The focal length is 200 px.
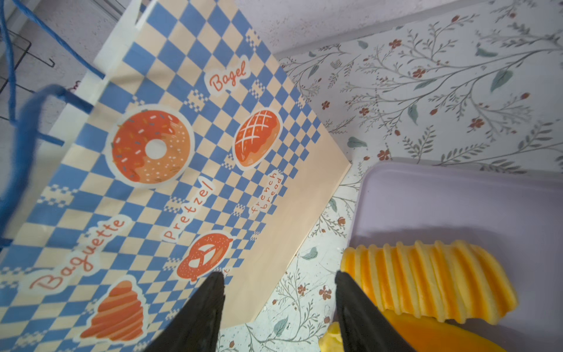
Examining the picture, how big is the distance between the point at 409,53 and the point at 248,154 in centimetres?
32.5

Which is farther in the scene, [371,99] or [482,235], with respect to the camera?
[371,99]

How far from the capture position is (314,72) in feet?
1.358

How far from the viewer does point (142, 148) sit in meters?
0.117

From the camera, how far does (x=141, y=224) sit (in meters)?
0.133

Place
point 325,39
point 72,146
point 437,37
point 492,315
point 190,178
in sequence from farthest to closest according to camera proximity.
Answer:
point 325,39, point 437,37, point 492,315, point 190,178, point 72,146

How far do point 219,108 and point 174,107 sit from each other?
3.0 centimetres

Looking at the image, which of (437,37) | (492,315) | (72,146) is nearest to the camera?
(72,146)

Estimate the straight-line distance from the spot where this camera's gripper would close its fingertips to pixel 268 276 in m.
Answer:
0.206

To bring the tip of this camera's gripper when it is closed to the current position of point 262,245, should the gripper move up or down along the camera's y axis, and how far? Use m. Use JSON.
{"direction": "down", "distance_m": 0.033}

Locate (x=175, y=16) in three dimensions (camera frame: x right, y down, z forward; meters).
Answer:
(-0.057, -0.080, 0.108)

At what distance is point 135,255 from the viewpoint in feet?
0.452

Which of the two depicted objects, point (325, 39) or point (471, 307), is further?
point (325, 39)

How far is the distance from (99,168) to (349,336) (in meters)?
0.145

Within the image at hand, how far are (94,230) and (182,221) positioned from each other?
50 mm

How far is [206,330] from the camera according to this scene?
0.077m

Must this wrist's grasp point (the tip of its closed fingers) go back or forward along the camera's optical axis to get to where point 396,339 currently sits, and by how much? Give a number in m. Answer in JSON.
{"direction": "back", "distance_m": 0.036}

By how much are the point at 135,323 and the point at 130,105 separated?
0.163 m

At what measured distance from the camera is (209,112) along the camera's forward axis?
13.8 cm

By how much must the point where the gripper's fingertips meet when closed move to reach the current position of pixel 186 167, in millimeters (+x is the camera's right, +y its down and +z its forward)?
(-66, -53, 46)

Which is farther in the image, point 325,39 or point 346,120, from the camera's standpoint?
point 325,39

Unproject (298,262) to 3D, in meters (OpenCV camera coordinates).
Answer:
(0.029, 0.131, 0.303)

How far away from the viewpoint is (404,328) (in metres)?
0.190

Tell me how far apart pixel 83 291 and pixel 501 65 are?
1.541 feet

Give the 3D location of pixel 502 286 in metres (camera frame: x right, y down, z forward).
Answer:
(0.189, 0.092, 0.166)

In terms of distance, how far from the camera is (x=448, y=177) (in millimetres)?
238

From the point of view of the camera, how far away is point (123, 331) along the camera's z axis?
155 millimetres
